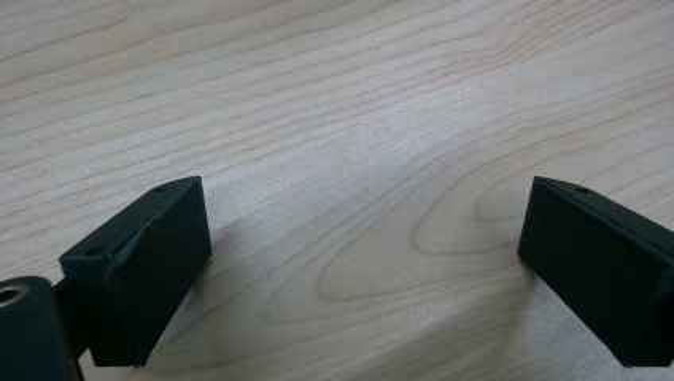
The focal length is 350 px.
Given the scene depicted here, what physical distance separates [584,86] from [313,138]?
0.321ft

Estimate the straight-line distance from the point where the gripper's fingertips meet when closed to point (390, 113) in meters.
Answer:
0.03

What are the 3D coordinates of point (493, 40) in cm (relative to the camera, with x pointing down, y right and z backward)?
(-5.7, 5.9, -13.0)

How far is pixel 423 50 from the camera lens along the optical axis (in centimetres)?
12.7

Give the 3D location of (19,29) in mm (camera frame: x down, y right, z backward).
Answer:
(-60, -117, -127)

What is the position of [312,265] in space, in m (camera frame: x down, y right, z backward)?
(0.020, -0.007, -0.092)

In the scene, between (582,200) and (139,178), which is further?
(139,178)

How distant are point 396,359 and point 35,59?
15.3cm

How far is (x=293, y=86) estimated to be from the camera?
0.12 m

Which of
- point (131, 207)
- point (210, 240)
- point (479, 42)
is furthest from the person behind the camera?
point (479, 42)

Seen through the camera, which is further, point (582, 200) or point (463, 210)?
point (463, 210)

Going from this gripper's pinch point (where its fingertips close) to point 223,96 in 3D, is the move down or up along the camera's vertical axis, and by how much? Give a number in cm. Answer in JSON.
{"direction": "up", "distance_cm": 3.4}

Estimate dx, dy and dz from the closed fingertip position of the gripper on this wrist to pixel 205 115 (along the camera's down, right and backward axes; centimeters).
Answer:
(-2.7, -5.3, 0.0)

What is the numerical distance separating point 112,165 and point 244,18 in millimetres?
73

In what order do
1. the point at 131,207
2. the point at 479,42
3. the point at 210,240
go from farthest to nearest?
the point at 479,42 → the point at 210,240 → the point at 131,207

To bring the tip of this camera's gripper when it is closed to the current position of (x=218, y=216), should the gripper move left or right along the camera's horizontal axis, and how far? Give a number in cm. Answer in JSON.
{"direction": "left", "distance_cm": 4.3}

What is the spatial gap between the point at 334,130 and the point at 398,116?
0.071ft

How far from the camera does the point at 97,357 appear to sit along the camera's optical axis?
2.29 inches

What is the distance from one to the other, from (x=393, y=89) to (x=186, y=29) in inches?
3.18

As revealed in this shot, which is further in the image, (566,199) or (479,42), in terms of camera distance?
(479,42)

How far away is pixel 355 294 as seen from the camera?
0.09 metres

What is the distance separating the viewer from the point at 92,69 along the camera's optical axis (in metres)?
0.12

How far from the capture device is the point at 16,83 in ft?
0.38

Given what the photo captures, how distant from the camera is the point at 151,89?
11.6 cm

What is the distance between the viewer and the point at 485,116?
11.4 cm

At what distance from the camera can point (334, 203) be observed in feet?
0.33

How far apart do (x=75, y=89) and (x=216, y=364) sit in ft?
0.33
